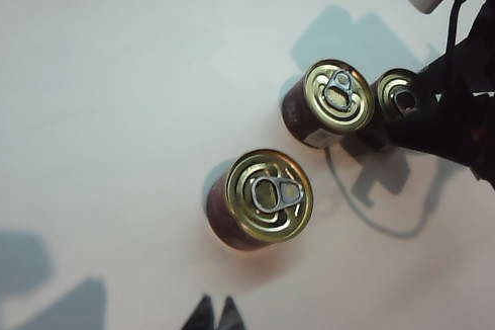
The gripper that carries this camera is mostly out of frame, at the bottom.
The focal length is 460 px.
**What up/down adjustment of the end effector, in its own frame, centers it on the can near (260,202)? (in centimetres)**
7.8 cm down

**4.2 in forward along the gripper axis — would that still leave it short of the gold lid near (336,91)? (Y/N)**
Y

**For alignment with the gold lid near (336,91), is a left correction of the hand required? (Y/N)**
N

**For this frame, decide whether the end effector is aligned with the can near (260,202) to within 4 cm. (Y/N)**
N

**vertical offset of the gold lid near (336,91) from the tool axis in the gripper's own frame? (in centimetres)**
4.6 cm down

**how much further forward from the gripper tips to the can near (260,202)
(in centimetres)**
13.7 cm

